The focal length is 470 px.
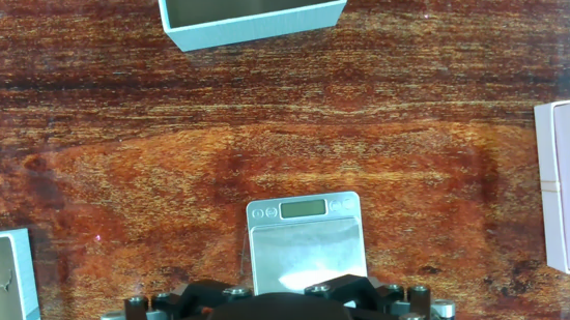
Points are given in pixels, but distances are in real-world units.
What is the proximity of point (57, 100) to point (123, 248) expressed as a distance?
152 millimetres

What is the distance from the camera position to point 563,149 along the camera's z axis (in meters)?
0.41

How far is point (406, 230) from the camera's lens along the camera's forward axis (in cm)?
45.0

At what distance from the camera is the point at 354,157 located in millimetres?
448

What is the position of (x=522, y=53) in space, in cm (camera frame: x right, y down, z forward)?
(22.7, -10.2, 45.0)

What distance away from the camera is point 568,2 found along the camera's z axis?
0.45 metres

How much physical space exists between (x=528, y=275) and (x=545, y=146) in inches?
4.94

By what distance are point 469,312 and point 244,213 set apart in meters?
0.24

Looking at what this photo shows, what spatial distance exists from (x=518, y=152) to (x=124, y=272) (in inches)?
15.49

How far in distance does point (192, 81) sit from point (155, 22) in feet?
0.21

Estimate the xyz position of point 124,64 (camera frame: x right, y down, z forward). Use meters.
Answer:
(-0.151, -0.090, 0.442)

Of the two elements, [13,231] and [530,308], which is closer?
[13,231]

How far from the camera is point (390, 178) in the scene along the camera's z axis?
0.45 m

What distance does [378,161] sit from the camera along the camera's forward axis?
44.9 centimetres

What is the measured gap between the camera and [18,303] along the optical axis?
0.44 meters

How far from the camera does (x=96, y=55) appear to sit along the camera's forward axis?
44.2 cm

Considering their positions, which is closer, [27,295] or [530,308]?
[27,295]

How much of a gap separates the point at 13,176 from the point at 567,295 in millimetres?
542

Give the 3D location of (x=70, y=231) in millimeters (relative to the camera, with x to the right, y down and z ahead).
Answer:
(-203, 68, 444)

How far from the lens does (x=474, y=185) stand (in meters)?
0.45
